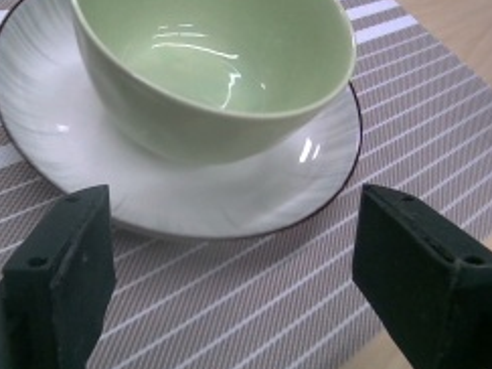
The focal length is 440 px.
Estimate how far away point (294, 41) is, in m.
0.220
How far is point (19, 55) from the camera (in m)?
0.209
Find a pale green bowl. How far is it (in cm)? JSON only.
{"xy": [215, 33], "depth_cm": 24.4}
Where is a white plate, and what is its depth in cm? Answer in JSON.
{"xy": [237, 199], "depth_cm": 21.2}
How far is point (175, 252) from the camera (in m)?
0.198
